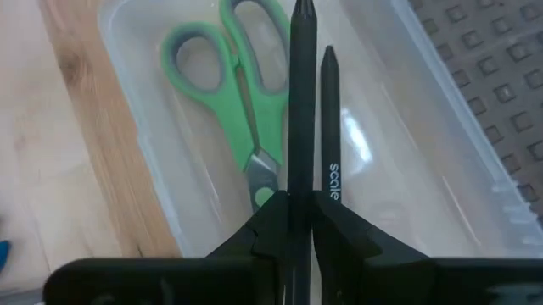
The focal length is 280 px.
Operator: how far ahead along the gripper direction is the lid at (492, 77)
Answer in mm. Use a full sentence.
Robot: The axial distance from the jaws to the lid at (492, 77) is 57 millimetres.
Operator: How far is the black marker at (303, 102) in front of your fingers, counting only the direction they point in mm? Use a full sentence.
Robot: The fingertips would draw level with the black marker at (303, 102) after a forward move of 6 millimetres.
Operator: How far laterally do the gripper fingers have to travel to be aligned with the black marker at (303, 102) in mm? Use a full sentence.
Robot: The lateral move that lines the hand up with the black marker at (303, 102) is 1 millimetre right.
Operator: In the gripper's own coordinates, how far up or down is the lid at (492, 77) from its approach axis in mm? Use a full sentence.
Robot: Looking through the wrist camera, the vertical separation between the gripper's forward line and the lid at (492, 77) is 43 millimetres up.
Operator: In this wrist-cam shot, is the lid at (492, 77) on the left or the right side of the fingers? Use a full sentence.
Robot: To line up with the lid at (492, 77), the gripper must shift right.
